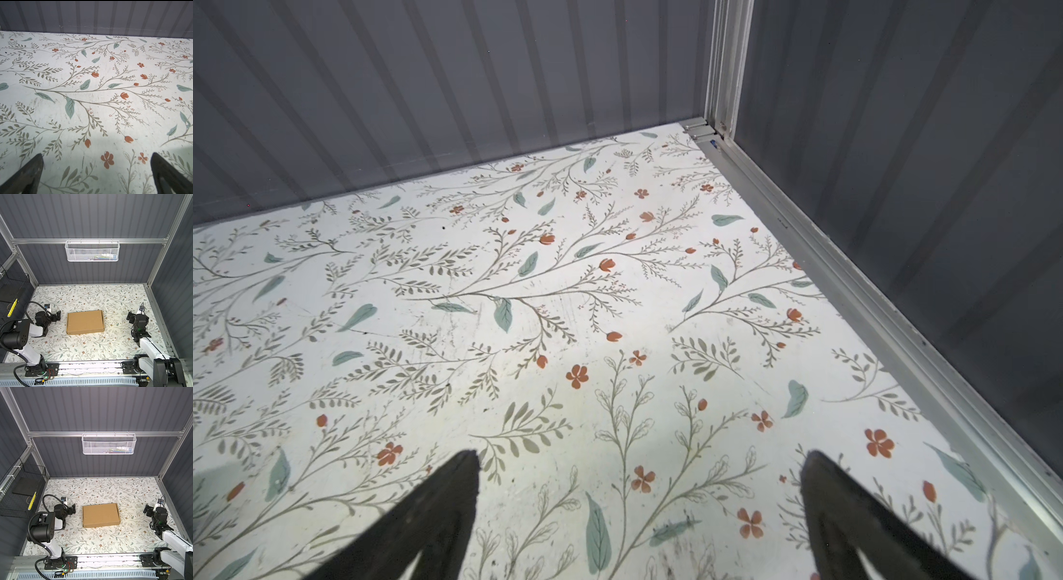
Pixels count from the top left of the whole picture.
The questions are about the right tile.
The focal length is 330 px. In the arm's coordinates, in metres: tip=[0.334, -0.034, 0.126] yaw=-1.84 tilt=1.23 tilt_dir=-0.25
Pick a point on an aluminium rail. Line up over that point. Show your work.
Aluminium rail: at (896, 326)
Spot straight below the gripper: (647, 535)
Gap right in the image ≈ 0.219 m
Gap up in the image ≈ 0.138 m
Image right, in the arm's axes = (cos(yaw), sin(yaw)) = (cos(-1.84), sin(-1.84)) = (-0.266, -0.964)
Image up, in the arm's axes = (-sin(yaw), cos(yaw)) = (0.964, -0.266)
Move = gap right × image right + gap up × image up = 0.219 × (-0.266, -0.964) + 0.138 × (0.964, -0.266) = (0.075, -0.248) m
New position = tip + move = (0.334, -0.034) + (0.075, -0.248) = (0.409, -0.282) m
Length of the move = √(0.075² + (-0.248)²) = 0.259 m
Lined up before moving (within 0.02 m)? 0.259 ≥ 0.02, so no
